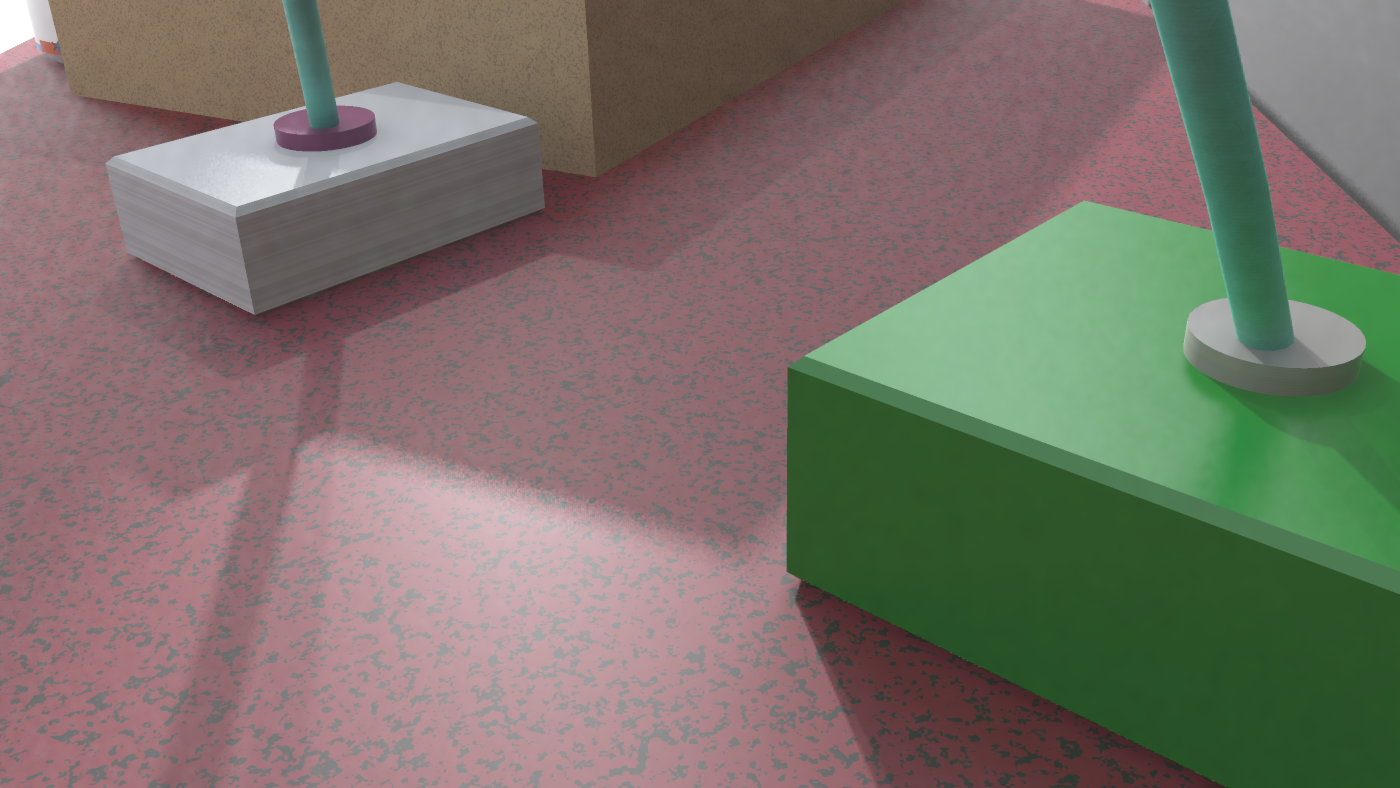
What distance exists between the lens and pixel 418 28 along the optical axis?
467 millimetres

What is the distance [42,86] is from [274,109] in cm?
13.9

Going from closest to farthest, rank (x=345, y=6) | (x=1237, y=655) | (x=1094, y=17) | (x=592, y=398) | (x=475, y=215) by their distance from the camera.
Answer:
(x=1237, y=655) → (x=592, y=398) → (x=475, y=215) → (x=345, y=6) → (x=1094, y=17)

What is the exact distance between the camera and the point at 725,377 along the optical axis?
12.86 inches

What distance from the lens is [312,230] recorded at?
1.202 ft

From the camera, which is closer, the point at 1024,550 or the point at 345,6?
the point at 1024,550

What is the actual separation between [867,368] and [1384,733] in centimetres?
9.3

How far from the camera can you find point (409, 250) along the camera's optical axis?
393 millimetres

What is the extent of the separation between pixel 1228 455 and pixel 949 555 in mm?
47

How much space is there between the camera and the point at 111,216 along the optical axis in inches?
17.20

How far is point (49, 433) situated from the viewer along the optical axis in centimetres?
31.0

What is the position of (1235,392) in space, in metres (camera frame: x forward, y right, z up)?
(0.216, 0.086, 0.000)

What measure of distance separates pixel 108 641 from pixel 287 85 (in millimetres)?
315

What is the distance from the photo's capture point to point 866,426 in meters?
0.225

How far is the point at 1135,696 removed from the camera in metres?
0.207

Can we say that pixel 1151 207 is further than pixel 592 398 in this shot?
Yes

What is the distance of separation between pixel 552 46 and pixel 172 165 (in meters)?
0.129

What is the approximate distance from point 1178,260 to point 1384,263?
15.0 cm

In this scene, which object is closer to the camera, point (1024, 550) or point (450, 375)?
point (1024, 550)

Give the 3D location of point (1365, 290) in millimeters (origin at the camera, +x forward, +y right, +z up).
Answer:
(249, 123, 19)

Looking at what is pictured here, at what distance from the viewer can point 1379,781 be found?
18.4 cm

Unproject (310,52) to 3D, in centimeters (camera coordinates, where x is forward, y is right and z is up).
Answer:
(35.9, -10.3, 9.1)

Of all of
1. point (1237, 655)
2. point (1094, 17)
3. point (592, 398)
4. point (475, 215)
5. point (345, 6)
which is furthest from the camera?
point (1094, 17)
